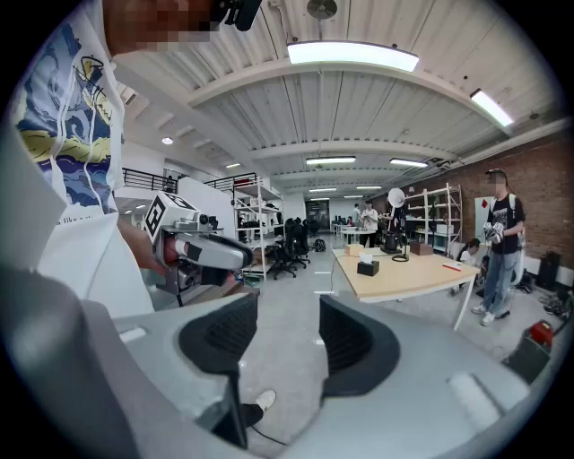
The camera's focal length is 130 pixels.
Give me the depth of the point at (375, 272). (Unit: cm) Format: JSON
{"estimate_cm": 74.7}
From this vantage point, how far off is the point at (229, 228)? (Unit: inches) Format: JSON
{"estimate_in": 219.9}
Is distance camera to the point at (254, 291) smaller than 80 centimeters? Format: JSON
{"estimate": false}
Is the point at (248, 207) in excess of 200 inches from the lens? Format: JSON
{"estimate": false}
